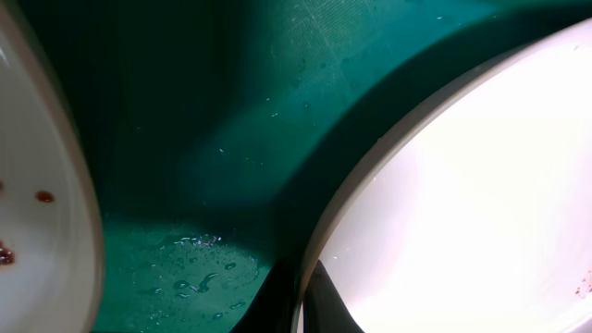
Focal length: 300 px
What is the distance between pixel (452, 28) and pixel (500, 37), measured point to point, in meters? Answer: 0.018 m
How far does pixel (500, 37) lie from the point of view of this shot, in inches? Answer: 3.3 in
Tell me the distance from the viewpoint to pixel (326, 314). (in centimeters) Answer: 6.1 cm
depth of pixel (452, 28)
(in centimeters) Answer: 7.6 cm
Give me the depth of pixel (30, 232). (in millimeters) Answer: 72 mm
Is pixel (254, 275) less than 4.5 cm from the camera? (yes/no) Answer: No
